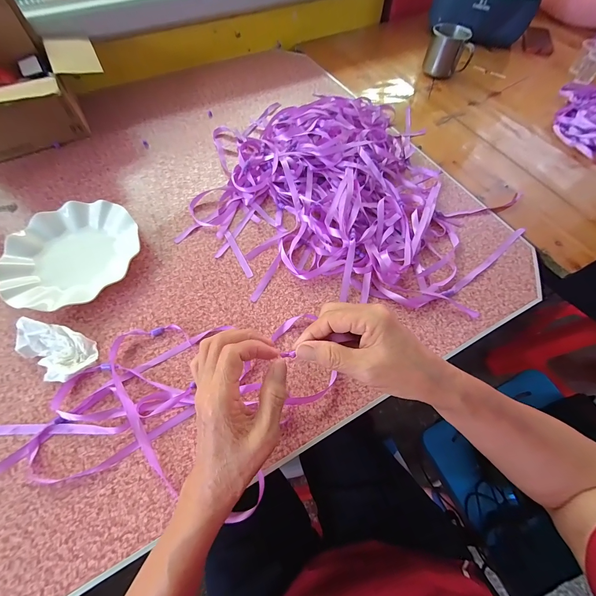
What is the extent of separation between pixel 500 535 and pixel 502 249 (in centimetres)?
51.9

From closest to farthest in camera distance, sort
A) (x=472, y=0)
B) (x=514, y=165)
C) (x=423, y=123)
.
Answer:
1. (x=514, y=165)
2. (x=423, y=123)
3. (x=472, y=0)

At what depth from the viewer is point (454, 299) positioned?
1.328 feet

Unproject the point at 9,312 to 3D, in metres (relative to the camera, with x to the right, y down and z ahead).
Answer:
(-0.388, 0.020, 0.385)

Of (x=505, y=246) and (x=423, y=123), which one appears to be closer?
(x=505, y=246)

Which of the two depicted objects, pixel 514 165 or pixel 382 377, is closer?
pixel 382 377

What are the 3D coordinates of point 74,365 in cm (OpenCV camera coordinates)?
(-27.0, 8.2, 34.6)

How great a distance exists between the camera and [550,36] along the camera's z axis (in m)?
0.798

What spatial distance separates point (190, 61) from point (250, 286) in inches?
24.66

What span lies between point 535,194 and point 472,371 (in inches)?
28.99

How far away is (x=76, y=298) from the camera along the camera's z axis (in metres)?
0.375

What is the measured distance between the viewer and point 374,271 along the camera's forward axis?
0.411m

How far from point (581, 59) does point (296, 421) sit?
3.537ft

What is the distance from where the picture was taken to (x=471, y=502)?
560 millimetres

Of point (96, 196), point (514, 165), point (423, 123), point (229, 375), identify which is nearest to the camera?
point (229, 375)

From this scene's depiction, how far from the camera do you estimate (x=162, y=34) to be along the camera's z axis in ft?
2.029

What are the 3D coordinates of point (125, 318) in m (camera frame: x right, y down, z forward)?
(-0.234, 0.027, 0.386)

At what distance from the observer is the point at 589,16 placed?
891mm

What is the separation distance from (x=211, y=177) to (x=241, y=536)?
56.8 cm

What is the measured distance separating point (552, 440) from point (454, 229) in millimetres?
316

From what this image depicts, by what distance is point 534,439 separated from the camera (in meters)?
0.264

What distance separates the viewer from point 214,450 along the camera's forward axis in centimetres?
22.7

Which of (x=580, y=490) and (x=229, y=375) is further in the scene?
(x=580, y=490)
